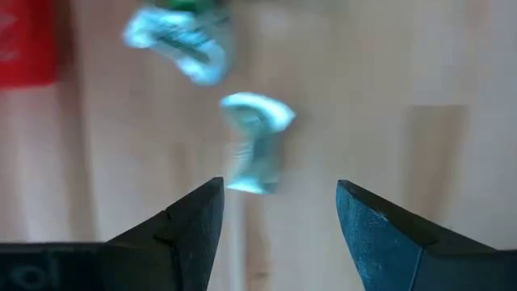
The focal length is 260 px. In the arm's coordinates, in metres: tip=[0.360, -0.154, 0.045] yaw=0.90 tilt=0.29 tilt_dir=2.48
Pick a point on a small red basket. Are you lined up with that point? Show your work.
Small red basket: pixel (27, 31)
Spot straight below the gripper: (278, 177)
Gap right in the image ≈ -0.125 m
Gap up in the image ≈ 0.076 m
Image right, in the arm's axes = (cos(yaw), sin(yaw)) = (cos(0.90), sin(0.90)) = (0.622, 0.783)
Image up, in the arm's axes = (-sin(yaw), cos(yaw)) = (-0.783, 0.622)
Move = gap right × image right + gap up × image up = -0.125 × (0.622, 0.783) + 0.076 × (-0.783, 0.622) = (-0.137, -0.051) m
New position = tip + move = (0.360, -0.154) + (-0.137, -0.051) = (0.223, -0.205) m
Length of the move = √((-0.137)² + (-0.051)²) = 0.146 m
Lined up (within 0.02 m)? 0.146 ≥ 0.02, so no
